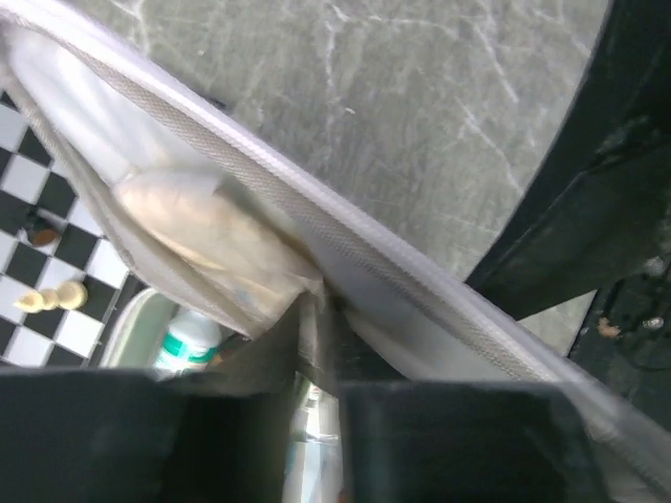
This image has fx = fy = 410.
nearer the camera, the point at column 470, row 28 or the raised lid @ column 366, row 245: raised lid @ column 366, row 245
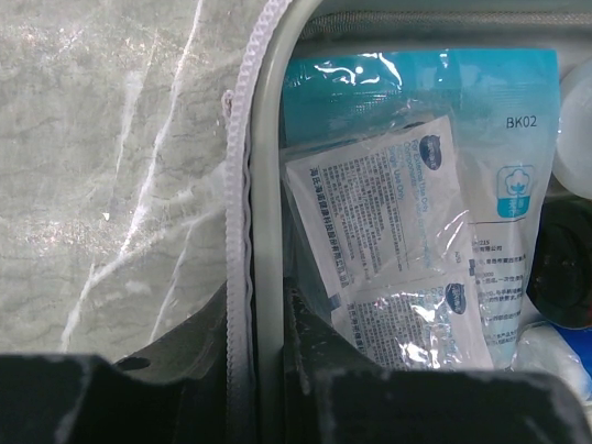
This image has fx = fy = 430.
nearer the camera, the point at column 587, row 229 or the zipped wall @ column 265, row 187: zipped wall @ column 265, row 187
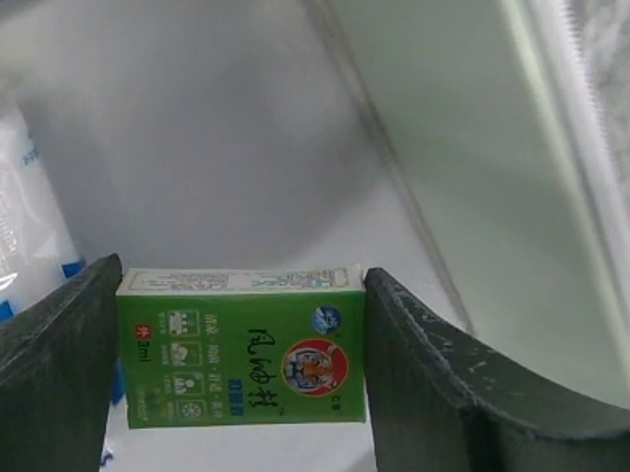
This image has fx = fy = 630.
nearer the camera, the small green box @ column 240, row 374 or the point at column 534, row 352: small green box @ column 240, row 374
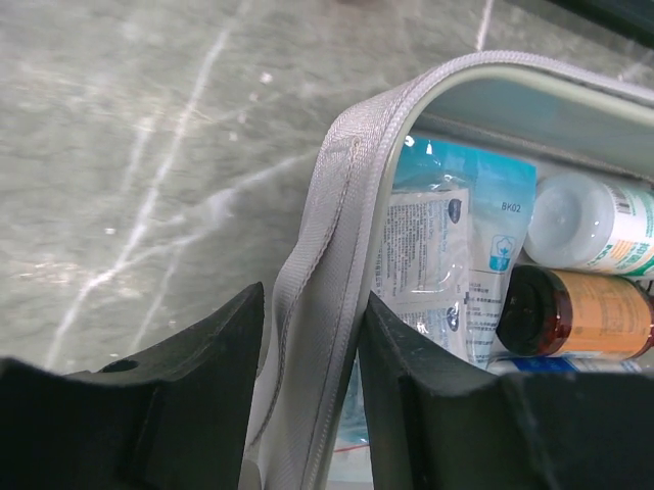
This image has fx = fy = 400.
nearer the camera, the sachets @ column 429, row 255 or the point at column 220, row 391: point at column 220, row 391
